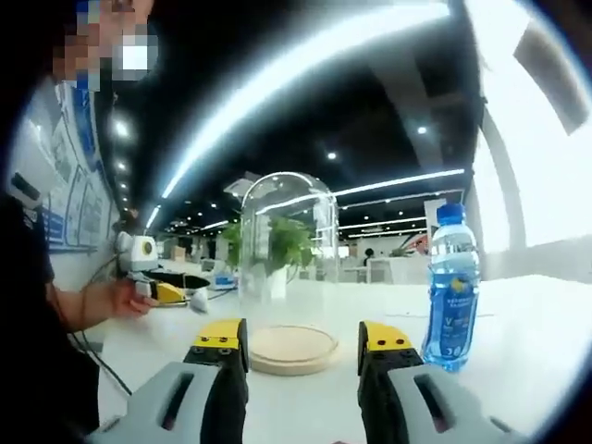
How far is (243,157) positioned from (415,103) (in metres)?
3.046

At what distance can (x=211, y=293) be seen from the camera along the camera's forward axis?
0.652 metres

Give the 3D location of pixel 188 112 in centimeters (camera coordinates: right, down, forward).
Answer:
(-167.2, -167.0, 210.4)

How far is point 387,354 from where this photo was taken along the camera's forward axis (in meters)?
0.067

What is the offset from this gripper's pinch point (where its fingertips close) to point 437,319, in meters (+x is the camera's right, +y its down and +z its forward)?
(0.139, 0.049, 0.038)

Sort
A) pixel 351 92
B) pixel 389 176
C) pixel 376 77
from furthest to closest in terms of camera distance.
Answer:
pixel 389 176 > pixel 351 92 > pixel 376 77

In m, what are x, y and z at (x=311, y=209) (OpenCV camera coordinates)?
(0.010, -0.025, 0.267)

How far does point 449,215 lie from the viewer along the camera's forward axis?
0.599ft

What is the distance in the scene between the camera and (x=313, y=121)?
2.581 metres

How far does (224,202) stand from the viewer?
16.146ft

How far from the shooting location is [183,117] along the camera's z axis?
2177 mm

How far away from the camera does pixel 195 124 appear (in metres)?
2.352

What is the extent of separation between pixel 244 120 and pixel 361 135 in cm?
182.1

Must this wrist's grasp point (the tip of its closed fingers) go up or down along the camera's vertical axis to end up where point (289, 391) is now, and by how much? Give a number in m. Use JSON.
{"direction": "down", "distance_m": 0.118}

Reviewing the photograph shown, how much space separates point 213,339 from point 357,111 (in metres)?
2.942

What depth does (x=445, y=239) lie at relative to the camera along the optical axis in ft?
0.578

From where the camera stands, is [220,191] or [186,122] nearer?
[186,122]

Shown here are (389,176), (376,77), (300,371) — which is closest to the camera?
(300,371)

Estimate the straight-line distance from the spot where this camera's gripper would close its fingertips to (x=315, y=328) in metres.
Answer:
0.249

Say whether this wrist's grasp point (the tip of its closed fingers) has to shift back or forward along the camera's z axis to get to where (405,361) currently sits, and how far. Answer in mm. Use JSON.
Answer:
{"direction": "back", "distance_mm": 68}

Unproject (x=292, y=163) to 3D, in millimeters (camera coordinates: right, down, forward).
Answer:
(-208, -1218, 3563)

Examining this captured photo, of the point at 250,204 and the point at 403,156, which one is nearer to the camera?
the point at 250,204

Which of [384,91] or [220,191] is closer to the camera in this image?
[384,91]

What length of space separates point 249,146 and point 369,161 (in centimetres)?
219.7

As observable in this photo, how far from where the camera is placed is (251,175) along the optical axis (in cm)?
386.2

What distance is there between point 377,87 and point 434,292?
2.659 metres

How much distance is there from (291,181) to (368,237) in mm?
5840
